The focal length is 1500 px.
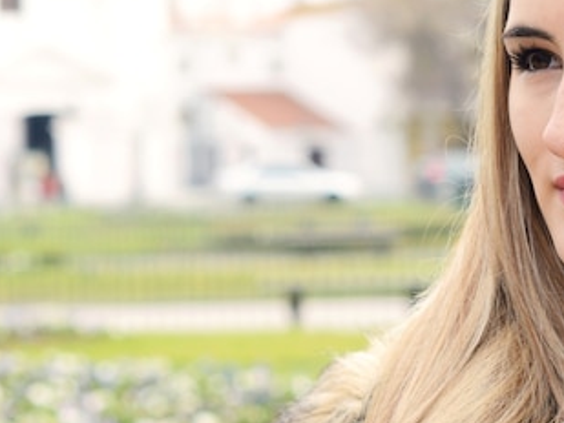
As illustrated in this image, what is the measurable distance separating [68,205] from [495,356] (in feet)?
125

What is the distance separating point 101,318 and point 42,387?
5.94 metres

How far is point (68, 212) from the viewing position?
3361cm

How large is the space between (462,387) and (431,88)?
49924 millimetres

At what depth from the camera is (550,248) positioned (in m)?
1.89

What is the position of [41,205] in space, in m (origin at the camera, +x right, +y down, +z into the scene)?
(-6.19, -0.17, 39.16)

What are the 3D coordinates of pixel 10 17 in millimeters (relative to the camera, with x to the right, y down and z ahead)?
(-8604, -6168, 48249)

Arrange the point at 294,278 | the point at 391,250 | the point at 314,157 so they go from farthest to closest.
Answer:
the point at 314,157
the point at 391,250
the point at 294,278

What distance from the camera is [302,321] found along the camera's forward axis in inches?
531

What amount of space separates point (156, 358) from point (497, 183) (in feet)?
29.9

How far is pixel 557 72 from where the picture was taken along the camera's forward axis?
5.59ft

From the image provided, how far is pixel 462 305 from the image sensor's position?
1951 mm

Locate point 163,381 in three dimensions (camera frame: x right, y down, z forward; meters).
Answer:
(-0.68, 0.99, 8.75)

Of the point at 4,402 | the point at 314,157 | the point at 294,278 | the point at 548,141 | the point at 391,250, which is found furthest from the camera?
the point at 314,157

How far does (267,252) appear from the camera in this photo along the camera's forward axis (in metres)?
21.2

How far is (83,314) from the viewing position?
1463cm

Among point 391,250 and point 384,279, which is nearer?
point 384,279

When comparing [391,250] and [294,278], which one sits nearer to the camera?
[294,278]

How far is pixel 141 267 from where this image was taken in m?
17.3

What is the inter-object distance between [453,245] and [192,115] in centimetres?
5283

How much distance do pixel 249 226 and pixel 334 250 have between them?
195 inches

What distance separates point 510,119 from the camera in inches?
72.2

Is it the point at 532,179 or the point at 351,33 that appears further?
the point at 351,33
